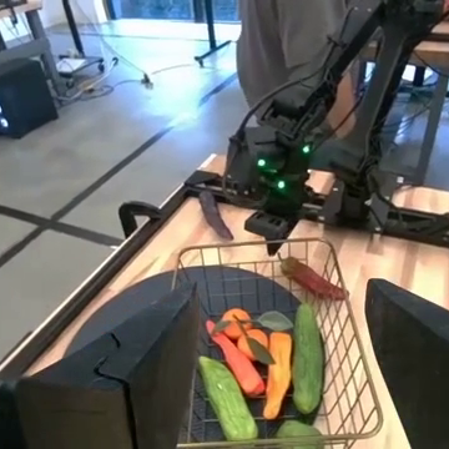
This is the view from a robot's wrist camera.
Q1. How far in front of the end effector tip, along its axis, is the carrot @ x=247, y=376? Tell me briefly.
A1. About 0.33 m, forward only.

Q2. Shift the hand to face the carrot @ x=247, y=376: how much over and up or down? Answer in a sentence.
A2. Move 0.01 m to the left and 0.30 m down to align with the carrot @ x=247, y=376.

